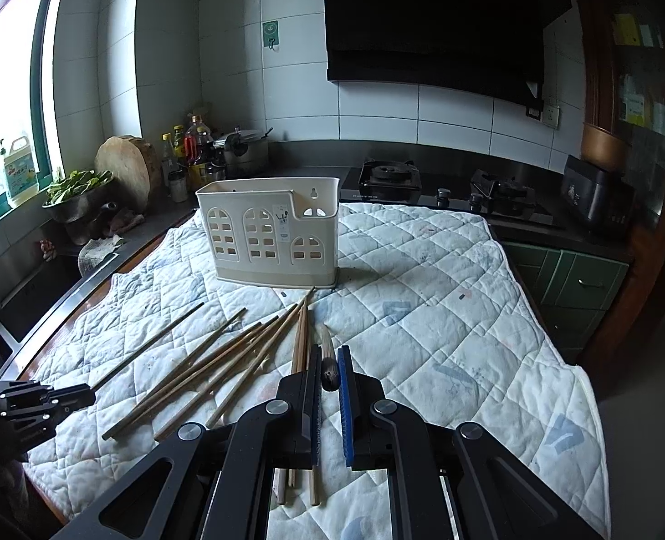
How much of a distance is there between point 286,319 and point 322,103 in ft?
3.409

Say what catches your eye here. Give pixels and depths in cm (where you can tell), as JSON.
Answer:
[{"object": "round chopping board", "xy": [126, 169], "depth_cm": 69.0}, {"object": "gas stove", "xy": [391, 179], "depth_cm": 88.1}, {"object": "sink", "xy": [20, 290]}, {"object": "holder", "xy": [272, 238], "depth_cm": 36.0}, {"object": "loose chopsticks", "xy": [213, 382], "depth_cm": 25.3}, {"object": "pale chopstick", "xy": [327, 342]}]

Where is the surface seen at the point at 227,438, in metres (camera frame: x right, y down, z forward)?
(-0.030, 0.047, 0.064)

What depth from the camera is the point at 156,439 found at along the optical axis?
0.190 meters

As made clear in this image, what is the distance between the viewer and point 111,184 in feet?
2.222

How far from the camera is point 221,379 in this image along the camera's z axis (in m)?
0.259

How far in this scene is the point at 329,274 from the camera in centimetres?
38.9

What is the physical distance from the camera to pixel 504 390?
23.8 cm

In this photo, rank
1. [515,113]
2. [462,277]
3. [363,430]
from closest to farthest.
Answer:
[363,430] → [462,277] → [515,113]

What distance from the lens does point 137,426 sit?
201 millimetres

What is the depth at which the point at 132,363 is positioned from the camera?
10.66 inches

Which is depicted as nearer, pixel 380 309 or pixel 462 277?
pixel 380 309

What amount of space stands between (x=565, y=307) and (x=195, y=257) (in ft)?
3.662

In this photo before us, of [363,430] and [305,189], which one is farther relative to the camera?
[305,189]

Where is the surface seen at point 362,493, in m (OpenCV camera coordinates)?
(0.025, 0.174, 0.168)

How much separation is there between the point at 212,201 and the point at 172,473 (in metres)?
0.352

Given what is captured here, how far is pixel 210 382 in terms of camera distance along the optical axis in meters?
0.259
